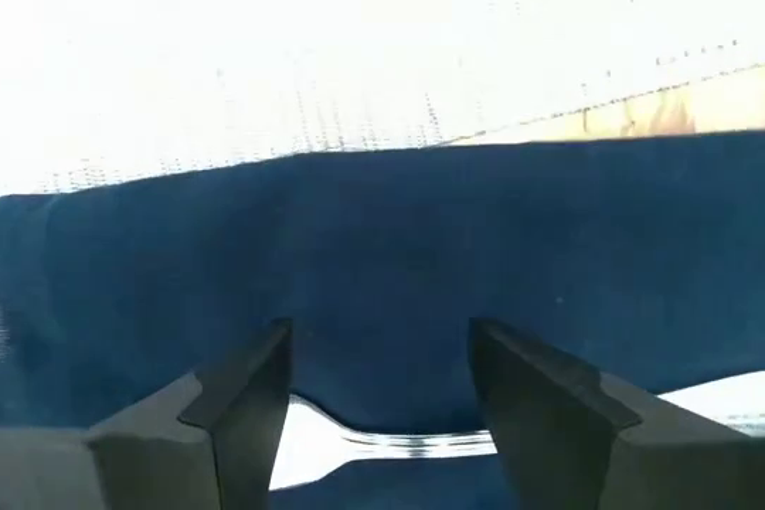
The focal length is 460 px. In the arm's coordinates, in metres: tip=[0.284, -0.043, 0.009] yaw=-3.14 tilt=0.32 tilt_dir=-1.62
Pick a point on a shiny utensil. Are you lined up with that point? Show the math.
Shiny utensil: at (743, 401)
Going straight down, the gripper lands at: (382, 334)
Error right in the picture ≈ 0.098 m
Error up in the picture ≈ -0.020 m
Picture right, in the arm's axes = (cos(yaw), sin(yaw)) = (cos(-3.14), sin(-3.14)) = (-1.000, -0.002)
Picture up, in the arm's axes = (-sin(yaw), cos(yaw)) = (0.002, -1.000)
Move = error right * picture right + error up * picture up = 0.098 * (-1.000, -0.002) + (-0.020) * (0.002, -1.000) = (-0.098, 0.020) m
Target = tip + move = (0.284, -0.043) + (-0.098, 0.020) = (0.186, -0.023) m
Length of the move = sqrt((-0.098)^2 + 0.020^2) = 0.100 m
Lined up (within 0.02 m)? 0.100 >= 0.02, so no
